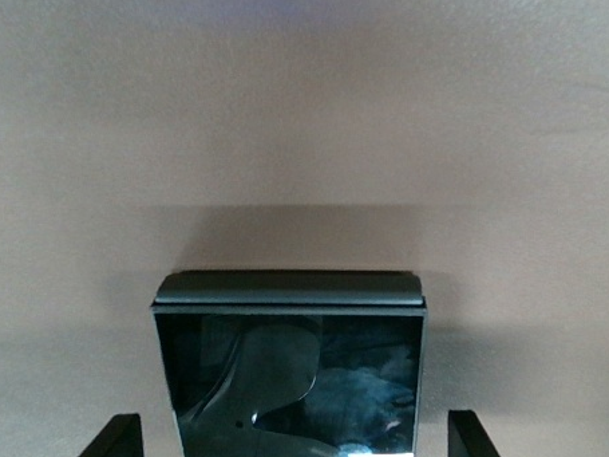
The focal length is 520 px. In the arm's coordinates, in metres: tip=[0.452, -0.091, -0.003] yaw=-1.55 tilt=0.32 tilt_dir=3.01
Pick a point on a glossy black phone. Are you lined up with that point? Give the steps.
Glossy black phone: at (287, 392)
Spot straight below the gripper: (295, 421)
Offset right in the image ≈ -0.002 m
Offset up in the image ≈ 0.021 m
Image right, in the arm's axes = (cos(yaw), sin(yaw)) = (cos(-1.55), sin(-1.55)) = (0.021, -1.000)
Image up, in the arm's axes = (-sin(yaw), cos(yaw)) = (1.000, 0.021)
Move = offset right × image right + offset up × image up = -0.002 × (0.021, -1.000) + 0.021 × (1.000, 0.021) = (0.021, 0.002) m
New position = tip + move = (0.452, -0.091) + (0.021, 0.002) = (0.473, -0.089) m
Distance to move = √(0.021² + 0.002²) = 0.021 m
Lined up (within 0.02 m)? 0.021 ≥ 0.02, so no
